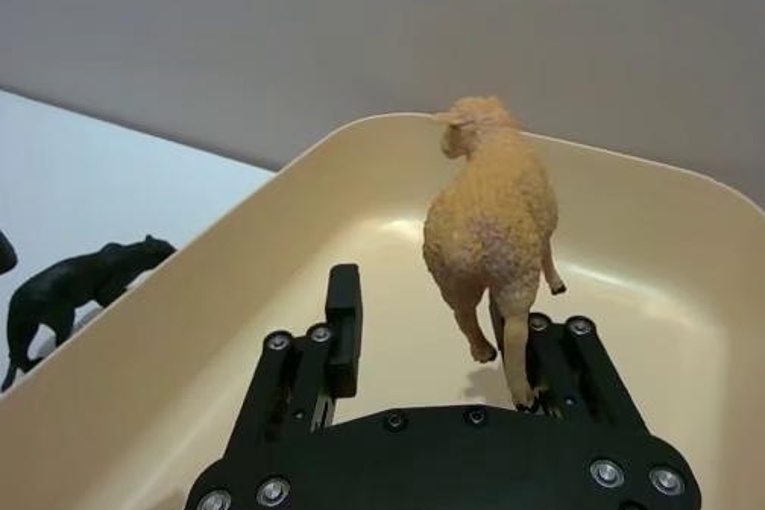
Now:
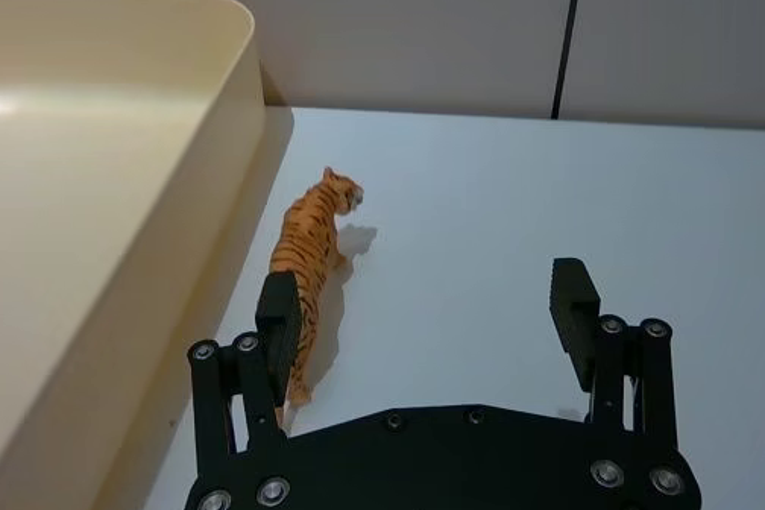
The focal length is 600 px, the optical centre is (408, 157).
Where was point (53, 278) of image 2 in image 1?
hidden
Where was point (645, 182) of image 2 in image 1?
out of view
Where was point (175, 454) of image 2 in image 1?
out of view
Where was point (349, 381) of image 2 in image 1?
out of view
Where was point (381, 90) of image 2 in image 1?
out of view
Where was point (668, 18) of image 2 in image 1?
out of view
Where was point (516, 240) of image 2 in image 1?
out of view
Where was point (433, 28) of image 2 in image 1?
out of view
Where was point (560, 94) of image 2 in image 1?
out of view
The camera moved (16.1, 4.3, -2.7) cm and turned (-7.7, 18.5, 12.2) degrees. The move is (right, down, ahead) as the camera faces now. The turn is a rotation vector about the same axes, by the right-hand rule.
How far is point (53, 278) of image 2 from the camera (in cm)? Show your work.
Same point in image 1: hidden, so can't triangulate
Depth by eye ≈ 31.1 cm
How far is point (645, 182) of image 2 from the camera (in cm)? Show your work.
Same point in image 1: out of view, so can't triangulate
Depth by eye ≈ 35.1 cm
